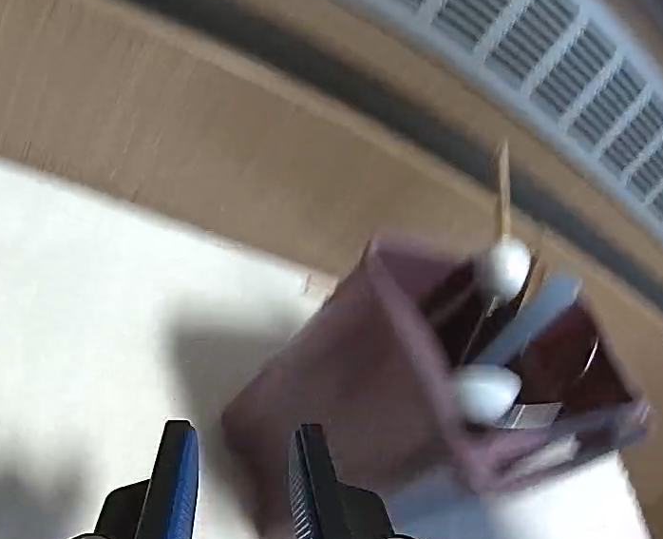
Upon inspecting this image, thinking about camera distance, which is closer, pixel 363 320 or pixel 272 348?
pixel 363 320

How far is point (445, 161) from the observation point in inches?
13.11

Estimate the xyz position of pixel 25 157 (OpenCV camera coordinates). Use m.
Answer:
(-0.154, -0.059, 0.264)

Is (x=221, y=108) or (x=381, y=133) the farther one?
(x=381, y=133)

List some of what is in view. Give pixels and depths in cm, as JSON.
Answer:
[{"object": "maroon holder", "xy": [361, 401], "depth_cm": 18.0}]

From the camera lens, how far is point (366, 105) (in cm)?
29.6

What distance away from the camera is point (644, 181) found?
1.176 ft

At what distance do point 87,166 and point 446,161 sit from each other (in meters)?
0.200

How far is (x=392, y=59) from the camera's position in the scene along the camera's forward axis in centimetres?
27.3

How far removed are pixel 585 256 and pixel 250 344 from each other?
0.273m

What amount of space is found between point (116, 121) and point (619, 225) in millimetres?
340

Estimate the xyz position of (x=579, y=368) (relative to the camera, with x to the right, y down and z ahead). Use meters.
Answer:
(0.140, 0.053, 0.301)

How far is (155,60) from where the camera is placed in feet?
0.820

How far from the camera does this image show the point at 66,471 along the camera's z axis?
0.176 meters

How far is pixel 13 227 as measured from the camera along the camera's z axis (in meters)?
0.230

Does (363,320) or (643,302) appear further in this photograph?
(643,302)

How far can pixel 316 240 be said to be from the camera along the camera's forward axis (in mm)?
345

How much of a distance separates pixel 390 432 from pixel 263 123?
176 mm
